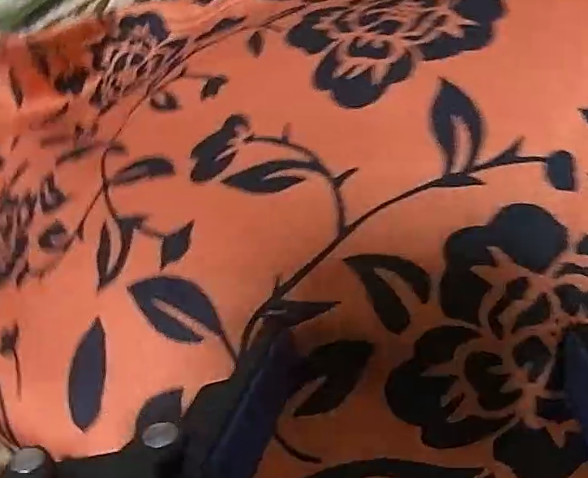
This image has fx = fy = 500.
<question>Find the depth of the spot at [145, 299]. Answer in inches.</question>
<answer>Its depth is about 5.6 inches.</answer>
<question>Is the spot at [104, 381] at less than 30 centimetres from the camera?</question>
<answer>yes</answer>
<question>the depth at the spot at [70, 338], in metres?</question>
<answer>Looks like 0.151 metres.</answer>
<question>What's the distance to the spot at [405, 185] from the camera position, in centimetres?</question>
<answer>Close to 12.6 centimetres.</answer>
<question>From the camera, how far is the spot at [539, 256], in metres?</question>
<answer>Somewhere near 0.106 metres.</answer>
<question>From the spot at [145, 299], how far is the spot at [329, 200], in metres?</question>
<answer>That's roughly 0.061 metres.</answer>
